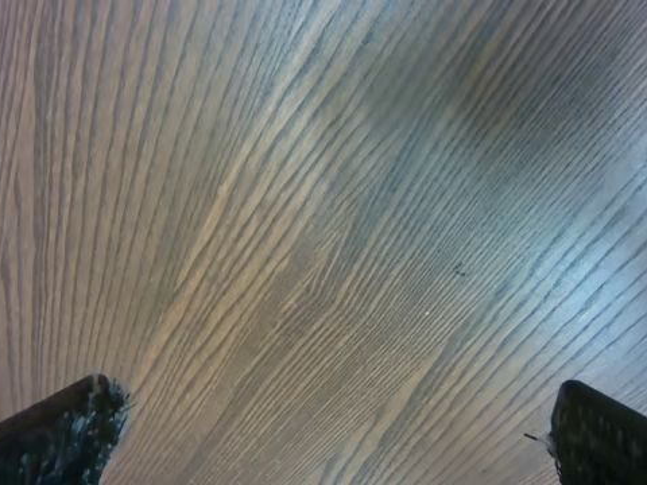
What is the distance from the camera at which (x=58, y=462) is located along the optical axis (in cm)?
7.5

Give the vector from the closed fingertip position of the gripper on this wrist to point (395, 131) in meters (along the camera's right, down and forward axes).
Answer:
(0.033, -0.091, 0.125)

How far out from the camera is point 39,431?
7.1 centimetres

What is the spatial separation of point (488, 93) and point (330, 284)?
0.139 meters

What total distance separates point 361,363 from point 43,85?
0.254 metres

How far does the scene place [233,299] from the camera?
11.53 inches

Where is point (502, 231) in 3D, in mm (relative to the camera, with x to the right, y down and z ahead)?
(96, -6, 230)

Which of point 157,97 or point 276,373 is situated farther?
point 276,373

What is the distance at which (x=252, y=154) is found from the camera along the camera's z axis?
0.796 feet

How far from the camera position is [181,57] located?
0.745ft

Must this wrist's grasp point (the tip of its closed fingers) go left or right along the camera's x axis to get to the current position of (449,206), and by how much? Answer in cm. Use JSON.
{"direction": "right", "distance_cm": 6.4}

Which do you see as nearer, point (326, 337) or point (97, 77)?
point (97, 77)

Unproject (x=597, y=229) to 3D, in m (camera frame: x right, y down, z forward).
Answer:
(0.142, -0.007, 0.218)

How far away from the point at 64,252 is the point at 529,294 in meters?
0.303

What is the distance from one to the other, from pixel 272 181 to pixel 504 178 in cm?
12.4

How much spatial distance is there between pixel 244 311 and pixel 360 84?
16.5 centimetres

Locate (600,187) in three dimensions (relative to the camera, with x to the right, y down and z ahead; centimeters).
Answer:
(13.7, -2.7, 20.9)

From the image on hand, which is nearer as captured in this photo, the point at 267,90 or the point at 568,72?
the point at 568,72

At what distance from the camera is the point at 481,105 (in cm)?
20.5

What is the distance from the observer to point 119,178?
0.884 ft

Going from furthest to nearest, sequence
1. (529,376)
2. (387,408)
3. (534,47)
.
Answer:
(387,408) > (529,376) > (534,47)

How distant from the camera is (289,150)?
237mm

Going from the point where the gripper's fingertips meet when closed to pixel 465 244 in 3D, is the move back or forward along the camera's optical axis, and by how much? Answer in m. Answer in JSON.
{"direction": "forward", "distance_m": 0.144}

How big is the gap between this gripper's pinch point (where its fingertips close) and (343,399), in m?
0.232

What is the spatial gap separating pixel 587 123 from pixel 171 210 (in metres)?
0.231

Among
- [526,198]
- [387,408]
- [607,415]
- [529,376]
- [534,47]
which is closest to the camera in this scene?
[607,415]

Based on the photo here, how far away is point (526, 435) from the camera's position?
11.48 inches
